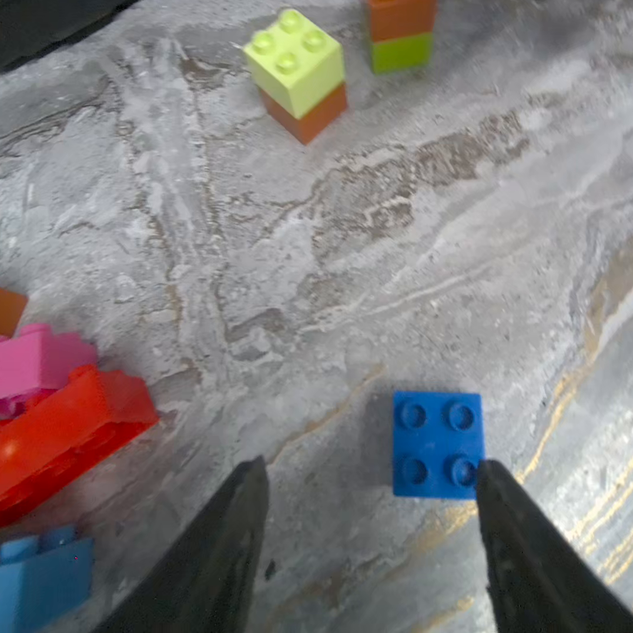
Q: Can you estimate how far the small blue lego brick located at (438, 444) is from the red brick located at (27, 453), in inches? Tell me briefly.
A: Roughly 5.3in.
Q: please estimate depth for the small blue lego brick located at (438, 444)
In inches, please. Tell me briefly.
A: Its depth is about 5.3in.
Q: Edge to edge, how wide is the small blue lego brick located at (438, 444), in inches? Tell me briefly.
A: I'd put it at 1.2in.
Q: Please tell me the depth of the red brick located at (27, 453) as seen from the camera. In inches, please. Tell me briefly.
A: Looks like 5.1in.
